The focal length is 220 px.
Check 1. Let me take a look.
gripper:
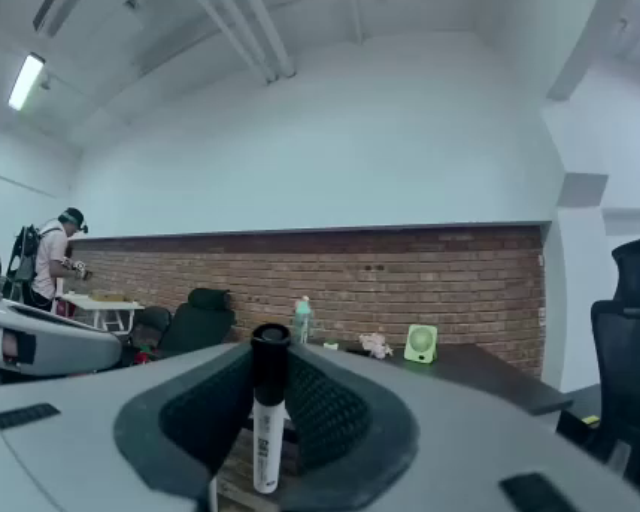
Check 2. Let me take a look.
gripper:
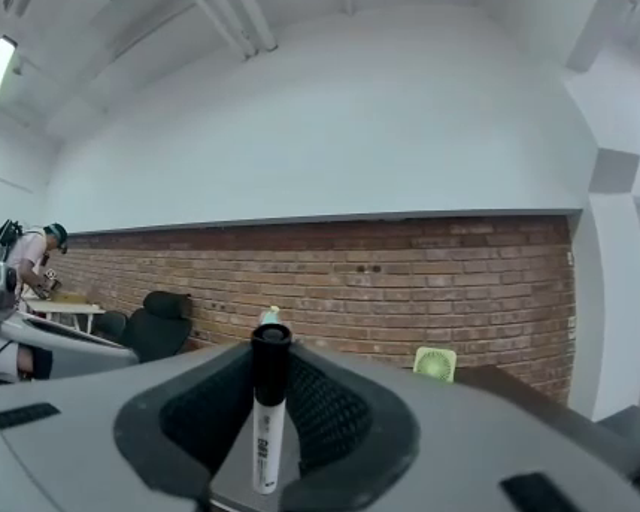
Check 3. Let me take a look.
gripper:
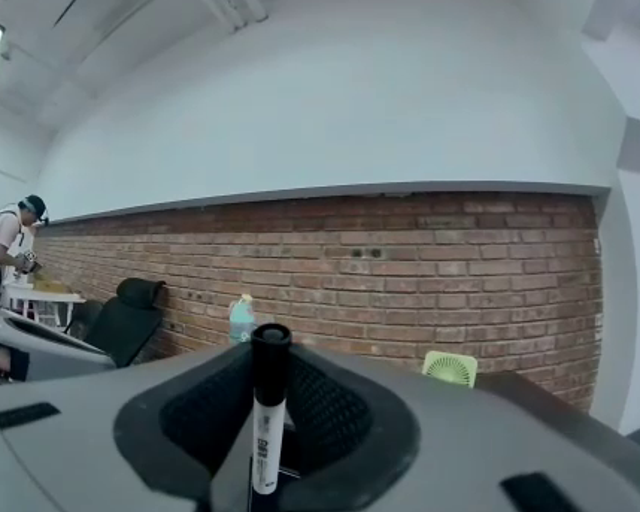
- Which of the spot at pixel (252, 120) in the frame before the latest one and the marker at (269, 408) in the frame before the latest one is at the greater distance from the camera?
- The spot at pixel (252, 120) in the frame before the latest one
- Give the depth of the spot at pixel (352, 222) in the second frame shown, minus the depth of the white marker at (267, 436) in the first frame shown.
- 3.3 ft
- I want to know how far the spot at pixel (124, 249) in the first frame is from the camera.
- 6.4 ft
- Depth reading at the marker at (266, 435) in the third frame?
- 0.4 ft
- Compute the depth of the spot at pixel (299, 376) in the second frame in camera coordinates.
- 0.3 ft
